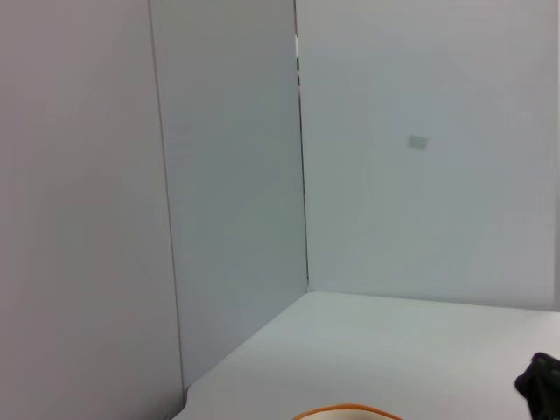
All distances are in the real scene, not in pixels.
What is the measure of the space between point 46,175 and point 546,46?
73.4 centimetres

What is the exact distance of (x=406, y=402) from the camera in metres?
0.597

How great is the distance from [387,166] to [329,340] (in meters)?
0.330

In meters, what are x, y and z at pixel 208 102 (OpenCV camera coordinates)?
(-0.085, -0.142, 0.690)

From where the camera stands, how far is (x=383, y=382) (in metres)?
0.645

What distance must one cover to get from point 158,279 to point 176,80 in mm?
231

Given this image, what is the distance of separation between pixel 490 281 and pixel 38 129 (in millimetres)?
736

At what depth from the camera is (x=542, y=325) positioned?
2.603ft

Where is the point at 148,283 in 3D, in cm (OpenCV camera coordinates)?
(-13.6, 7.6, 57.8)

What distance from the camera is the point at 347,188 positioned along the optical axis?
96.5 centimetres

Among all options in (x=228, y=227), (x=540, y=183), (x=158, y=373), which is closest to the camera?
(x=158, y=373)

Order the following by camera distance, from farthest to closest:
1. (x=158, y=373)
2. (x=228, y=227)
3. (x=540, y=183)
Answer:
1. (x=540, y=183)
2. (x=228, y=227)
3. (x=158, y=373)

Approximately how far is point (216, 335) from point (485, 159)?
0.512 meters

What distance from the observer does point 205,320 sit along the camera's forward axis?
0.684m

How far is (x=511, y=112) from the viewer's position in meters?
0.844

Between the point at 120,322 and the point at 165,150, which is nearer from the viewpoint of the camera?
the point at 120,322

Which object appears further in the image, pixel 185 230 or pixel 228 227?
pixel 228 227

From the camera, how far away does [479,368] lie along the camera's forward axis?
66.9cm

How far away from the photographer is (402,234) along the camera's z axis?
36.99 inches

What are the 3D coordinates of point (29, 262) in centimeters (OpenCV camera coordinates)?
(-20.0, 4.0, 43.9)

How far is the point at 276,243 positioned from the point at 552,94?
0.484 m

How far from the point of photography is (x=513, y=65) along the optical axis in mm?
832

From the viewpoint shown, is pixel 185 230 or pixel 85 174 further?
pixel 185 230
